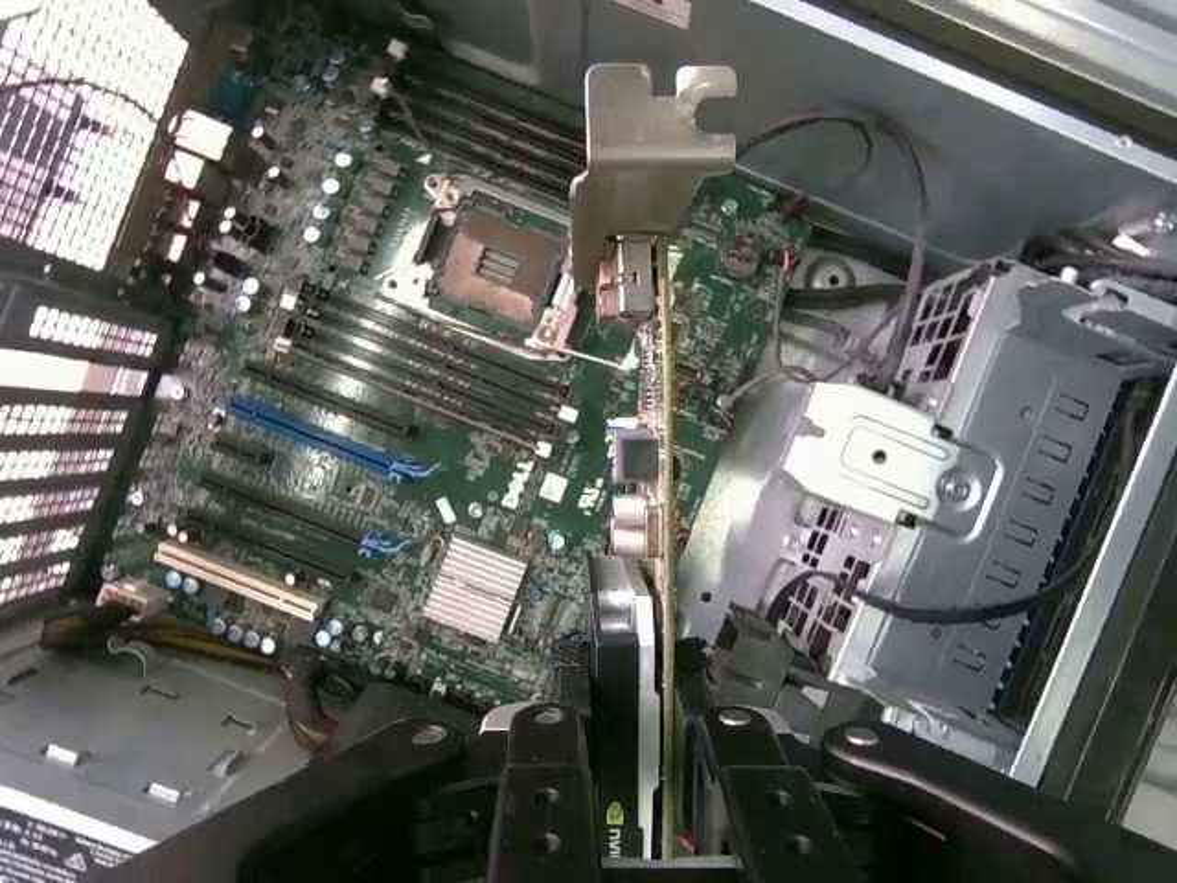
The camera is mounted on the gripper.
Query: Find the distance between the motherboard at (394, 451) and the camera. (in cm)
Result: About 37.2 cm.
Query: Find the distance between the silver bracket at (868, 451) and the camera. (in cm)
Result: About 29.8 cm.
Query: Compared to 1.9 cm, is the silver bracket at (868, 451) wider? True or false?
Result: True.
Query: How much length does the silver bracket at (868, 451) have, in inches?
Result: I'd put the silver bracket at (868, 451) at 3.4 in.
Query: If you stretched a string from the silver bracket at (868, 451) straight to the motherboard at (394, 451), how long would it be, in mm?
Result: Somewhere around 228 mm.
